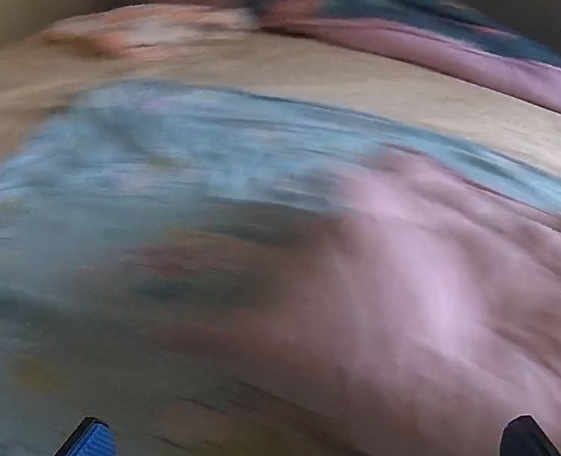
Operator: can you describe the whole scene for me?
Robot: a light blue patterned cloth is spread over a tan surface, with a crumpled pink piece of fabric on the right. more cloth in dark blue and pink lies at the top right, and there's something orange and white at the top left. the tips of a gripper poke in at the bottom corners, and motion smears most of the details.
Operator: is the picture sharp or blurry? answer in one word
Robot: blurry
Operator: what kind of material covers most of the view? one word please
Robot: fabric
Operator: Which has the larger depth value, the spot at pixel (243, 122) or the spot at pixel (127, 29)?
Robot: The spot at pixel (127, 29).
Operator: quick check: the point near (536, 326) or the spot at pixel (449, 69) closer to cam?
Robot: The point near (536, 326).
